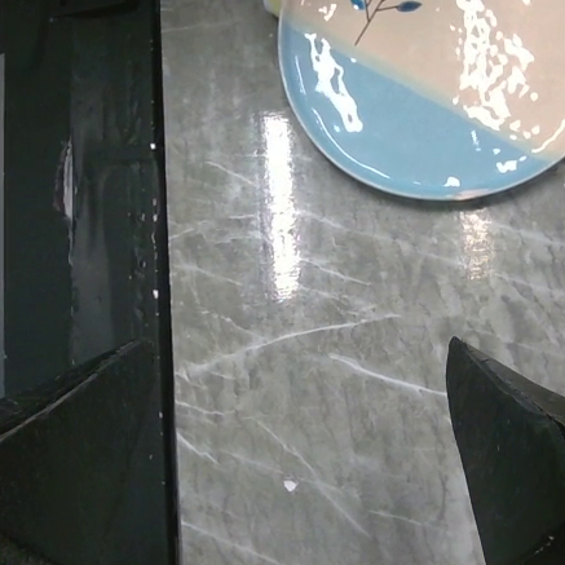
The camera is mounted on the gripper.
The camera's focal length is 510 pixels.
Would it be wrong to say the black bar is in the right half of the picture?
yes
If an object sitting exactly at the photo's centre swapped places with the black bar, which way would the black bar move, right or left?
right
